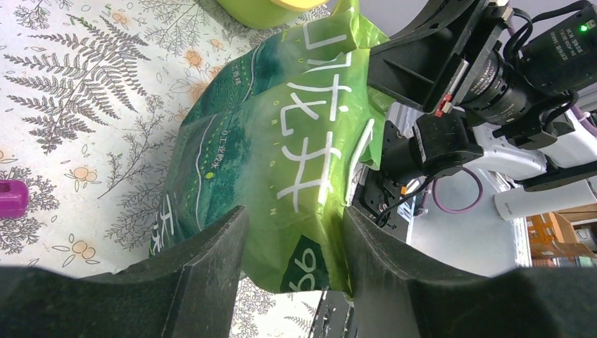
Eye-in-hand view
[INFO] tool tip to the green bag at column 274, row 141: 4.3cm.
